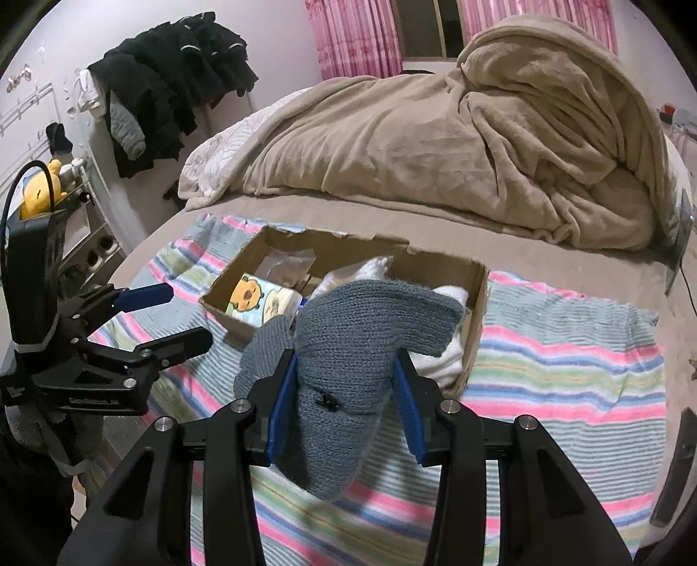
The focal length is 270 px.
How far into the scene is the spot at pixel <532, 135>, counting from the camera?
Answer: Somewhere near 29.2cm.
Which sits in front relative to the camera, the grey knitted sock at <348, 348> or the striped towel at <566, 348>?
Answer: The grey knitted sock is nearer the lens.
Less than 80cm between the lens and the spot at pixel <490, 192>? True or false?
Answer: True
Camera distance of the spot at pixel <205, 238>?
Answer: Close to 42.7cm.
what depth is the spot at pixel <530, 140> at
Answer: About 29.2cm from the camera.
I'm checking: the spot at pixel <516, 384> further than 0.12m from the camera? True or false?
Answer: True
